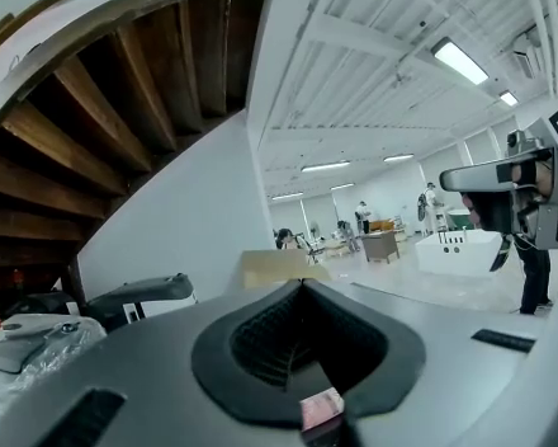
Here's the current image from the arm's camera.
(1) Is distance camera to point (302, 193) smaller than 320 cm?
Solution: no
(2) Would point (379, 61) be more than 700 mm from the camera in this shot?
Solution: yes
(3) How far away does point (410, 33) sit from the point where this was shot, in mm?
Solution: The depth is 899 mm.
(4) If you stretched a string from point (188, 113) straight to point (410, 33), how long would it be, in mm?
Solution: About 1971 mm, straight-line.
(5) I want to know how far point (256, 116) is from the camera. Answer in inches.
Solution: It's 64.8 in away.
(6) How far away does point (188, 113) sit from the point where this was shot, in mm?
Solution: 1194 mm, roughly.
